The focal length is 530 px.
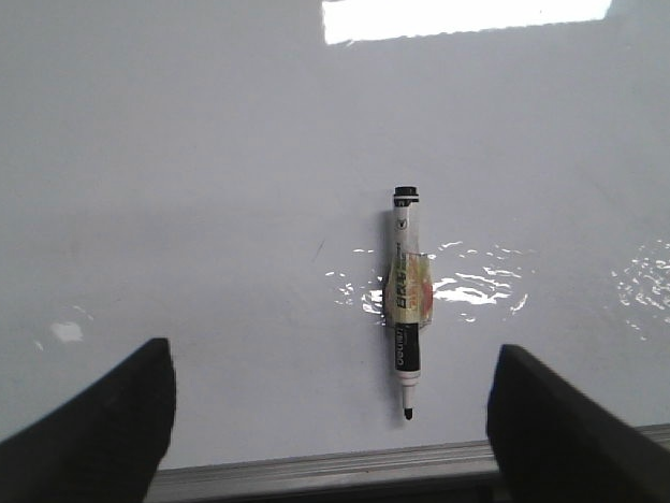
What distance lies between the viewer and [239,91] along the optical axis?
0.330 metres

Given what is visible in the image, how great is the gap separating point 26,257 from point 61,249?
21 mm

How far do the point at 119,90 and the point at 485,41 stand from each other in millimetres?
234

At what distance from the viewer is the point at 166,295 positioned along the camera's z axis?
0.326 m

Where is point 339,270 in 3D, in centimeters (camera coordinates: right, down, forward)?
(0.3, 1.2, 33.3)

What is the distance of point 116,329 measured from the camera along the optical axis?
0.324 meters

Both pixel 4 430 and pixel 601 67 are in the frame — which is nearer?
pixel 4 430

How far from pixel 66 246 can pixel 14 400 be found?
0.311ft

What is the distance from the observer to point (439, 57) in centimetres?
33.8

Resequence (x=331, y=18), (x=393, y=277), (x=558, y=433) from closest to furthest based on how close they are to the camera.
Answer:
(x=558, y=433) < (x=393, y=277) < (x=331, y=18)

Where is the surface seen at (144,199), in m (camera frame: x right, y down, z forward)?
(-0.117, -0.032, 0.326)

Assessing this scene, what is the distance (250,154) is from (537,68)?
194mm

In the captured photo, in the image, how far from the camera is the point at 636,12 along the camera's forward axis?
0.345 meters

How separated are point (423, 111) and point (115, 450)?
293 mm

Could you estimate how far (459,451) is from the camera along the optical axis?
1.094 feet

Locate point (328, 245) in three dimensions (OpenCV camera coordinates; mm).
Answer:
(-4, -4, 333)

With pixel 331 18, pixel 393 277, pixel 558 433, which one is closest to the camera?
pixel 558 433

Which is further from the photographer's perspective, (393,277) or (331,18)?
(331,18)

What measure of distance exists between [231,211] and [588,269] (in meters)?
0.232

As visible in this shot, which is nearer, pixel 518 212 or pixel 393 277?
pixel 393 277

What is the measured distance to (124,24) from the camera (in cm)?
32.5

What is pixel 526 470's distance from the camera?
9.9 centimetres

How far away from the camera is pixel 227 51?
329 mm
